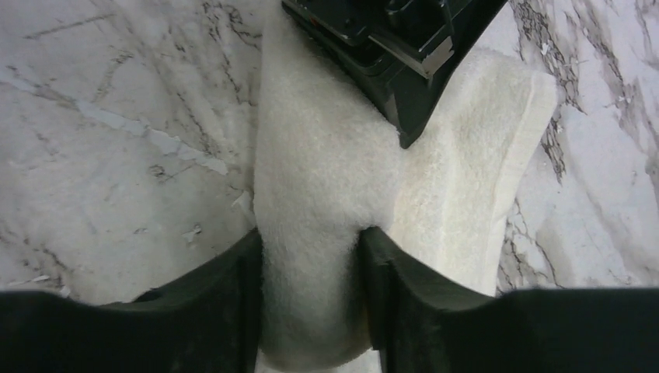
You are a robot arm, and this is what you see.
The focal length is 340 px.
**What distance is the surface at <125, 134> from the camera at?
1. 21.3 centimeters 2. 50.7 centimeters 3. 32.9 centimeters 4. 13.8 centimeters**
4.

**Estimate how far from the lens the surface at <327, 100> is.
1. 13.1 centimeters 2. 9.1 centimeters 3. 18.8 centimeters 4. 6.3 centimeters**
1.

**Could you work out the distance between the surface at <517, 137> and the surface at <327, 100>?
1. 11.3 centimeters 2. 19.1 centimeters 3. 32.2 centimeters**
1.

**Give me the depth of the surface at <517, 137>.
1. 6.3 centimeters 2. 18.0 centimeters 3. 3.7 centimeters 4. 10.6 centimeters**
2.

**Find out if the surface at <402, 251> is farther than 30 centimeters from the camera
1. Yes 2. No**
2.

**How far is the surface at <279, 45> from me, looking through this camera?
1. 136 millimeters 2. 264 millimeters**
1.

